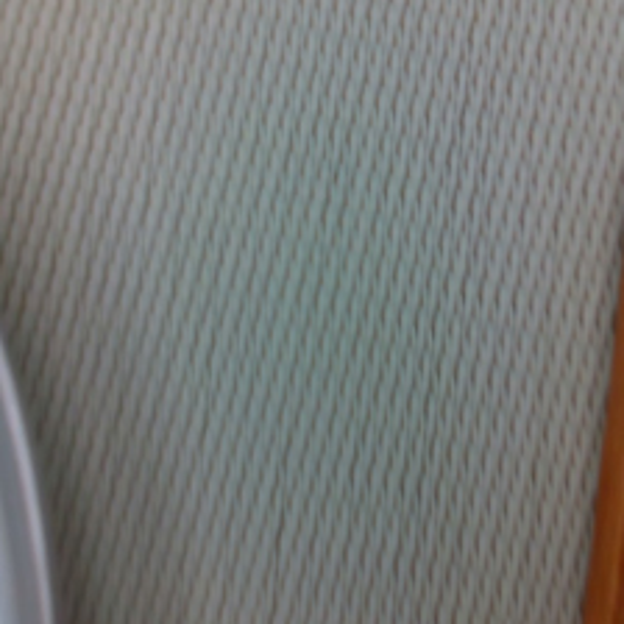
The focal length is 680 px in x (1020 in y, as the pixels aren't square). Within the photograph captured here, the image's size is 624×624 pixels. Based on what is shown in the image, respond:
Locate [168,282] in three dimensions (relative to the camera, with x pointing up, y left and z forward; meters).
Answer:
(0.003, 0.024, 0.107)

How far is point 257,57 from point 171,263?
26 mm

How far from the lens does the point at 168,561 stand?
107 mm

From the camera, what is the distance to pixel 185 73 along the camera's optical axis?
108mm

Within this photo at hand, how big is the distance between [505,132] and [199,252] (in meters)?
0.051

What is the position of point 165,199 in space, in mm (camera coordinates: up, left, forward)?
(12, 25, 108)

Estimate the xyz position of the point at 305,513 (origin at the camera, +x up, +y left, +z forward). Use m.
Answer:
(-0.021, 0.003, 0.108)

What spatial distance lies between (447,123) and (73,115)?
59 mm

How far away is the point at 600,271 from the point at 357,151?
41 mm

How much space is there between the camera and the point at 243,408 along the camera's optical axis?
108mm

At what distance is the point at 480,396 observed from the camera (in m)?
0.109

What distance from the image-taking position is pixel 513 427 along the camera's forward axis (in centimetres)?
11.0

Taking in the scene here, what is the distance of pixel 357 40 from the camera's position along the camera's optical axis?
0.359 feet

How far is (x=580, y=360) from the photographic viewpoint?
0.110 m

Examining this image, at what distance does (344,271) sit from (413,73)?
0.024 metres

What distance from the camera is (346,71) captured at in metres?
0.109

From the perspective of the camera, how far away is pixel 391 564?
0.108 meters

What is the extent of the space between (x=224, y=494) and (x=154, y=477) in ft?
0.036
